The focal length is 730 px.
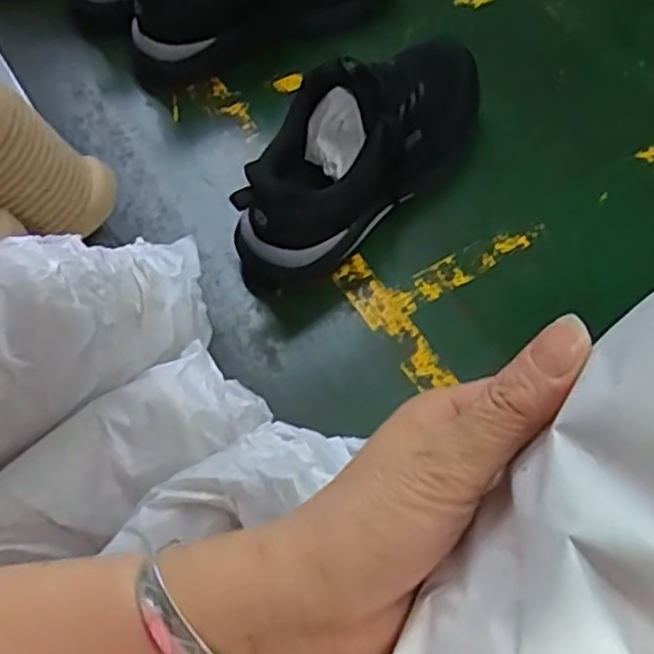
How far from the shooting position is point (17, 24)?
89.9 centimetres

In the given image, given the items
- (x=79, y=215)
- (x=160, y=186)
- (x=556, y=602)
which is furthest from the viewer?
(x=160, y=186)

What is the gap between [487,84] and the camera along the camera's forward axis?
0.83m

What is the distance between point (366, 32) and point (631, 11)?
1.335 feet

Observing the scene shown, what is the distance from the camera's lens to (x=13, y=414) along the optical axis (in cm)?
44.4

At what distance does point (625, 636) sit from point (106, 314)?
37.1 centimetres

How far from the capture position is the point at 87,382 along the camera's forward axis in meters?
0.47

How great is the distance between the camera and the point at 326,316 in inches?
26.91

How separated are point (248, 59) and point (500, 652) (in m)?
0.76

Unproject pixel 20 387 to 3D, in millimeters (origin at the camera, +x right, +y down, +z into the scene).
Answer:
(-182, 36, 433)

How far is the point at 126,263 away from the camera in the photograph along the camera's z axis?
49.2 cm

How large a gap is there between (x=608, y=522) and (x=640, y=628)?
0.081 ft

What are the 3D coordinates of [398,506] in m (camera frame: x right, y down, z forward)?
(0.021, 0.053, 0.215)

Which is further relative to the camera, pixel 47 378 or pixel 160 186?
pixel 160 186

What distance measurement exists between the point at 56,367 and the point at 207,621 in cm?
26.0

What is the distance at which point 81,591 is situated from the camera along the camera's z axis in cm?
23.9

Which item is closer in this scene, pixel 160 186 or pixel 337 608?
pixel 337 608

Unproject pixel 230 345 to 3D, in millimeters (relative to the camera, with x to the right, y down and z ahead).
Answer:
(-86, 17, 643)

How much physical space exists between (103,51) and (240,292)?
0.38 m

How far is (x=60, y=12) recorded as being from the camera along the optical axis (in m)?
0.89

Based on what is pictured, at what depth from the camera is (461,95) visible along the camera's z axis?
2.315 ft

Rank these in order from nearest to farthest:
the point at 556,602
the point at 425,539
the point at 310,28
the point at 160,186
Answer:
the point at 556,602 < the point at 425,539 < the point at 160,186 < the point at 310,28

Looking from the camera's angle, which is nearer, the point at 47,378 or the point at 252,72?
the point at 47,378
